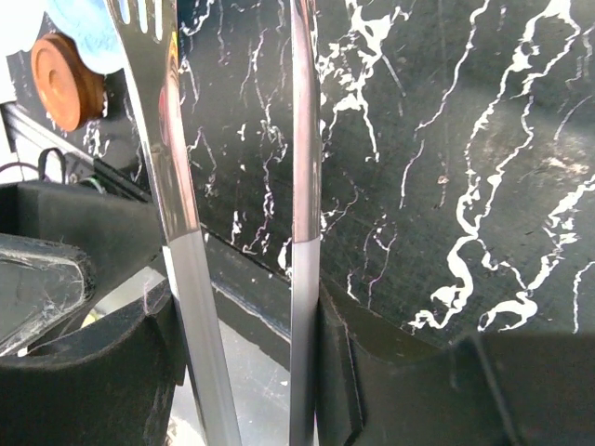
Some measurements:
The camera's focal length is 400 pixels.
Prompt: Let me know the depth of the spot at (586, 204).
Options: 23.9 cm | 39.5 cm | 65.3 cm | 107.9 cm
Response: 23.9 cm

Prompt: From where the camera is, is the spot at (196, 150) the more distant one compared to the spot at (363, 371)?
Options: Yes | No
Response: Yes

Prompt: Tell me if the spot at (138, 325) is nearer to the camera than 13 cm.
Options: No | Yes
Response: Yes

Prompt: Of the spot at (2, 46) and the spot at (535, 318), is the latter farther from the camera?
Options: No | Yes
Response: No

Prompt: What depth does the camera see the spot at (525, 220) at?
Options: 37.2 cm | 12.9 cm | 18.4 cm | 26.1 cm
Response: 26.1 cm

Prompt: what is distance between the spot at (2, 46) and the spot at (586, 204)
Options: 76.8 cm | 110.4 cm | 158.8 cm
Response: 76.8 cm

Prompt: What distance separates the spot at (138, 325) from the spot at (535, 318)?
Options: 102.8 cm | 14.5 cm | 27.9 cm | 53.5 cm
Response: 27.9 cm

